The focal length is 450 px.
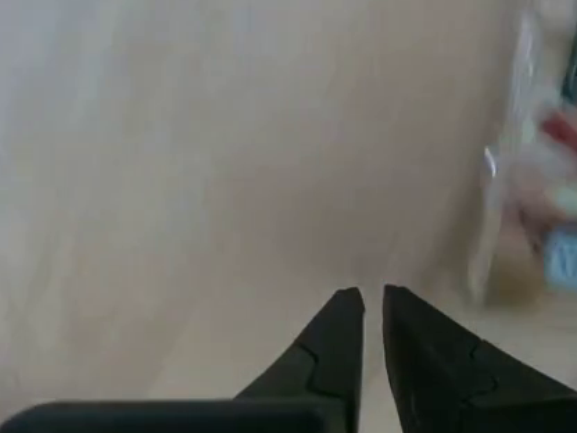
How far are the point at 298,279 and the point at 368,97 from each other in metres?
0.053

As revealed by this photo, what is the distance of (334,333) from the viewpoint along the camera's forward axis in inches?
3.05

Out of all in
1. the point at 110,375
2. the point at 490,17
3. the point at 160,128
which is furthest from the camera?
the point at 110,375

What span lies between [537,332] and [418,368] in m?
0.060

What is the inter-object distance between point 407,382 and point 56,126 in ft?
0.378

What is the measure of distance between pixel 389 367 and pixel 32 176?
11.4 cm

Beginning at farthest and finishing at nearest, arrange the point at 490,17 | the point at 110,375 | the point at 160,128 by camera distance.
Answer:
1. the point at 110,375
2. the point at 160,128
3. the point at 490,17

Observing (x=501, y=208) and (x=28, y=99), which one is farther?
(x=28, y=99)

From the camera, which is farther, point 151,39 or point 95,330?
point 95,330

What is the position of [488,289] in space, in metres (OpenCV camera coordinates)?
(0.053, 0.019, 0.115)

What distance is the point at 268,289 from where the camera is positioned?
0.424 feet

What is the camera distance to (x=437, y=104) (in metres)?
0.108

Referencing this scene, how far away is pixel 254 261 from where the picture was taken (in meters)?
0.128

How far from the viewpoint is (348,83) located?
11.2cm

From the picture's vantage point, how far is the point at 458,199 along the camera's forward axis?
0.368 feet

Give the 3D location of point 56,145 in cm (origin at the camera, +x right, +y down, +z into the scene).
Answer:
(-6.6, -2.0, 13.3)

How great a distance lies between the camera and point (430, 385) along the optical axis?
2.72 inches

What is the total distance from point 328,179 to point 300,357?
59 millimetres

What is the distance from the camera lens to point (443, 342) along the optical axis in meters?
0.072

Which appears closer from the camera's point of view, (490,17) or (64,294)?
(490,17)

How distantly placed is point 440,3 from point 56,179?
0.115m

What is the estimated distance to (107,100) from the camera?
0.127m

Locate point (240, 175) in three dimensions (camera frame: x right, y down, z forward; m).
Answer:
(-0.013, -0.011, 0.124)
